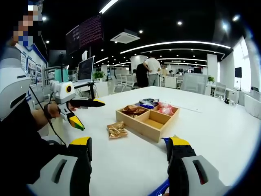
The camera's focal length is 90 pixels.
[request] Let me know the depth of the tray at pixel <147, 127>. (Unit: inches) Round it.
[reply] 10 inches
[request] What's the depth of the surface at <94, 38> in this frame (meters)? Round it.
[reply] 0.61 meters
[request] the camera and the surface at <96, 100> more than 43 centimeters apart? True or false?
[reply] False
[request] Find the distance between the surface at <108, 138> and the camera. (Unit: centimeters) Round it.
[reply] 25 centimeters
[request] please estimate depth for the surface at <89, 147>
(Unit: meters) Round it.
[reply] 0.08 meters
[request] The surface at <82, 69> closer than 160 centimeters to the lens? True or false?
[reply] True
